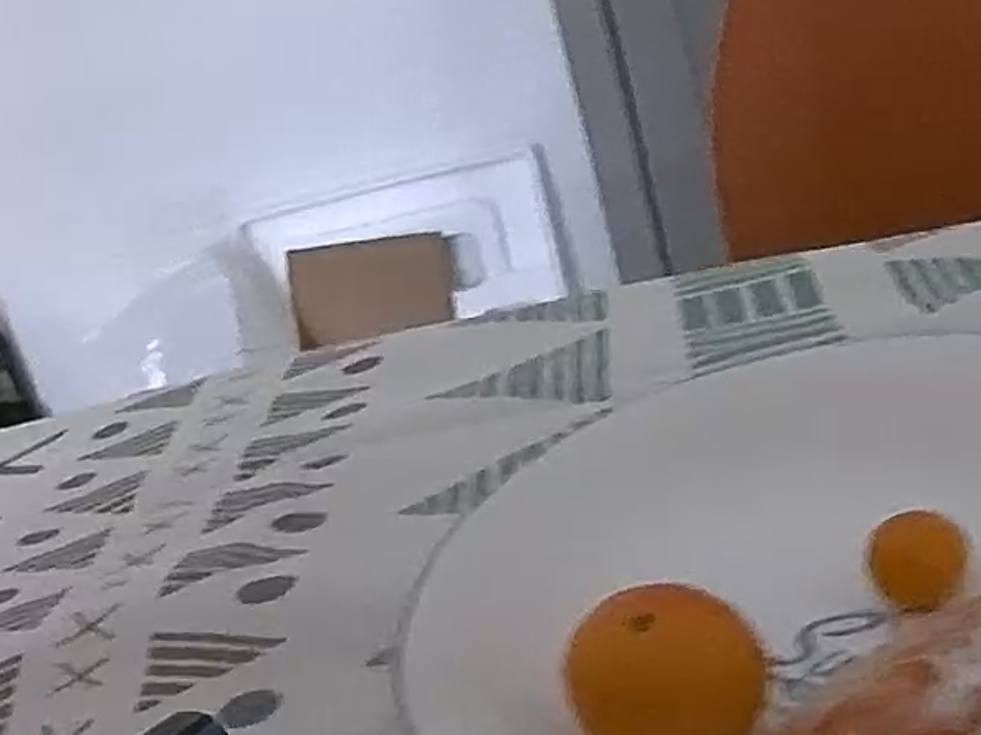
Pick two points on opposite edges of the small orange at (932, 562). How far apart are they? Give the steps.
True size ≈ 2.5 cm
Opposite edges: (866, 562), (970, 562)
Size in the image = 970 − 866 = 104 px
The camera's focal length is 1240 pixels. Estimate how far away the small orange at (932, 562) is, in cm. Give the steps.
Depth = focal length × true size / size in the image = 1240 × 2.5 / 104 = 29.8 cm
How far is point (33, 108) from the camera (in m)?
1.720
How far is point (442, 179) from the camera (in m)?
1.731
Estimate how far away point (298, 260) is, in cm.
176.6
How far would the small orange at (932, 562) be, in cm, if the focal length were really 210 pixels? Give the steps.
Depth = focal length × true size / size in the image = 210 × 2.5 / 104 = 5.0 cm
